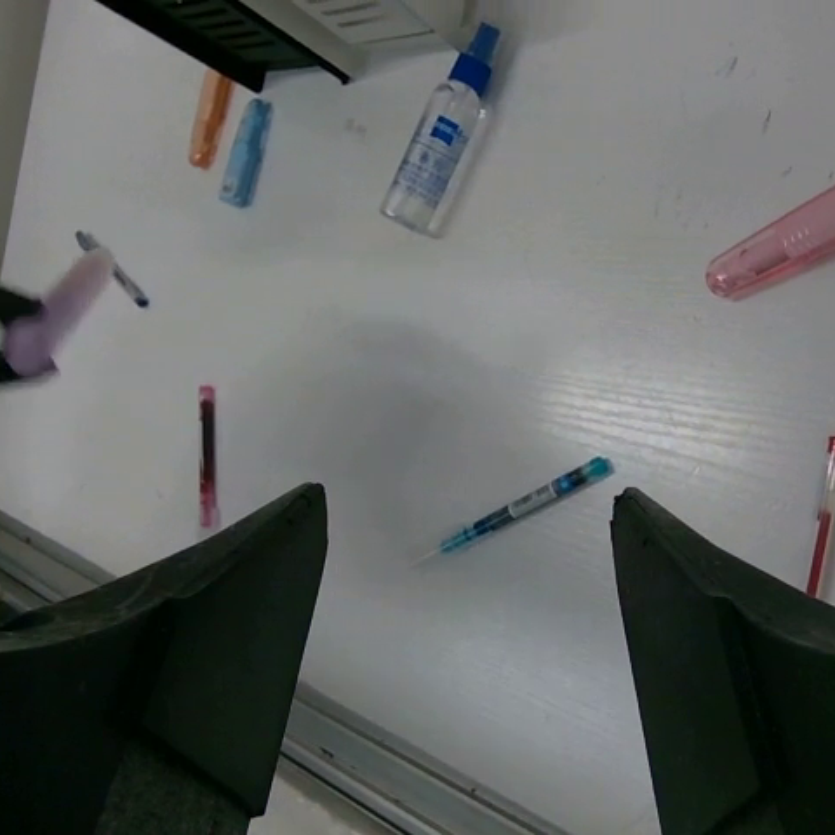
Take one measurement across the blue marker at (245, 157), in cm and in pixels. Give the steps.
True size: about 8.5 cm
Endpoints: (234, 205), (260, 100)
Size in the image = sqrt((260 - 234)^2 + (205 - 100)^2) = 108 px
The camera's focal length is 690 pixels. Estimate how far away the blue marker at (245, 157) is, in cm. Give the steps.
Distance = focal length * true size / size in the image = 690 * 8.5 / 108 = 54.3 cm
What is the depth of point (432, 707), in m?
0.402
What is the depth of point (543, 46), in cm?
40.1
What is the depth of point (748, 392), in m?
0.321
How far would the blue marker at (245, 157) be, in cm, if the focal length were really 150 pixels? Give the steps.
Distance = focal length * true size / size in the image = 150 * 8.5 / 108 = 11.8 cm
